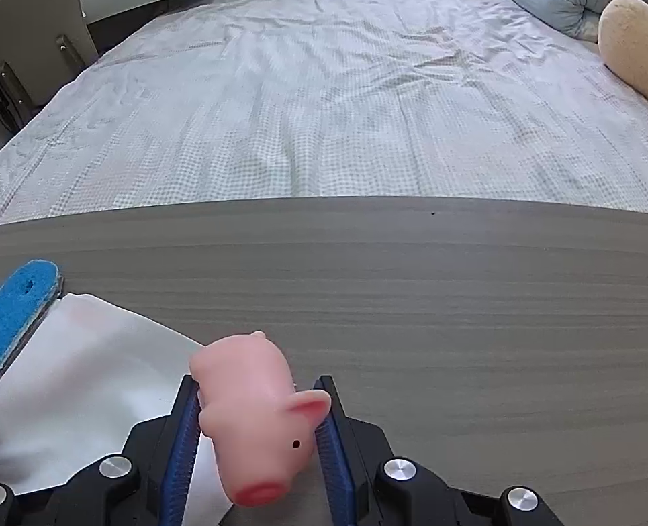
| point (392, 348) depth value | 6 inches |
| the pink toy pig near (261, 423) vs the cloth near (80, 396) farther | the cloth |
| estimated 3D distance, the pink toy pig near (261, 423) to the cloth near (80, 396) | 4 inches |
